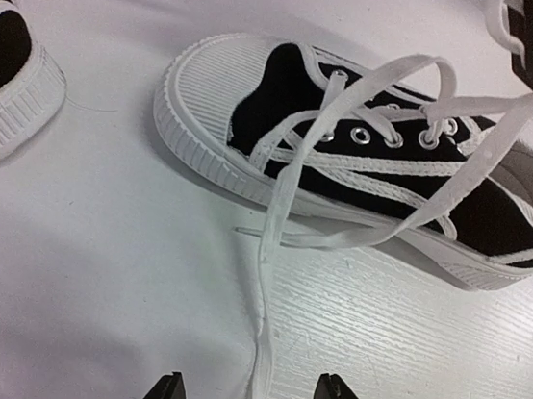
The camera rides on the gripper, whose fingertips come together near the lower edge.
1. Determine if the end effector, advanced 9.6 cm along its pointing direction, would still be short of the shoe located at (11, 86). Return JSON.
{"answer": false}
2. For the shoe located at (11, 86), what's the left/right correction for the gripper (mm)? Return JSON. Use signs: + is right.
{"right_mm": -117}
